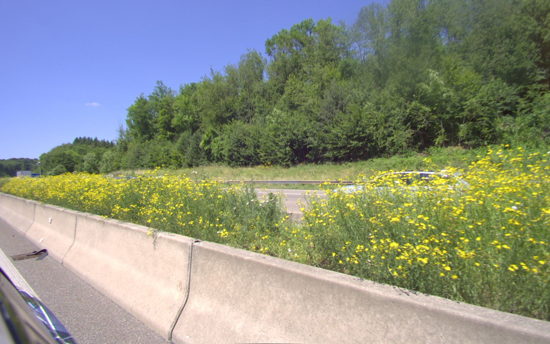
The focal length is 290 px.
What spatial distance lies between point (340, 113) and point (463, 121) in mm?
13018

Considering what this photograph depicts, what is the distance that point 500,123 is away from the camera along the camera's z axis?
958 inches

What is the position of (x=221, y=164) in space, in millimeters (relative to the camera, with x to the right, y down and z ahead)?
(-7803, -999, 45571)

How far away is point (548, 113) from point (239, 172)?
31127mm

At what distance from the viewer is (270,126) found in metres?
37.1

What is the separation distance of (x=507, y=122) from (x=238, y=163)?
3001cm

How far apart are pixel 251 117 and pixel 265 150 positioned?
14444mm

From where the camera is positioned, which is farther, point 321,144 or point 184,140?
point 184,140

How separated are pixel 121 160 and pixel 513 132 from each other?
7447cm

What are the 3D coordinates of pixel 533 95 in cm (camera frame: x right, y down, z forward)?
(2473, -690, 2690)

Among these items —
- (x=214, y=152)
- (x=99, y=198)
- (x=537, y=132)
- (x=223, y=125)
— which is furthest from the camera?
(x=223, y=125)

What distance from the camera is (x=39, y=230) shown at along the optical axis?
6.39 metres

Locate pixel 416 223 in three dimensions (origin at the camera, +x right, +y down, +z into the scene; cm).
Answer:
(401, 139, 784)

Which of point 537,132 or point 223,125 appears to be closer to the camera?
point 537,132

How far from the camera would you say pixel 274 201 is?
4.12m

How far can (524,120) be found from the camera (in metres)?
23.7

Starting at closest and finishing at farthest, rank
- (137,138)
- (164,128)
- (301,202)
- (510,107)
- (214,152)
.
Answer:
(301,202)
(510,107)
(214,152)
(164,128)
(137,138)

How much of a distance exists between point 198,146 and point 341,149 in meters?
27.0

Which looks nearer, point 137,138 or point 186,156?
point 186,156

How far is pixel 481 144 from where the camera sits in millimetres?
26399

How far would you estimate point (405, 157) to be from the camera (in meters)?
27.7

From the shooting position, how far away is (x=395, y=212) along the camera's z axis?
28.6 feet

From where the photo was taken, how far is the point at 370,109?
29248 mm
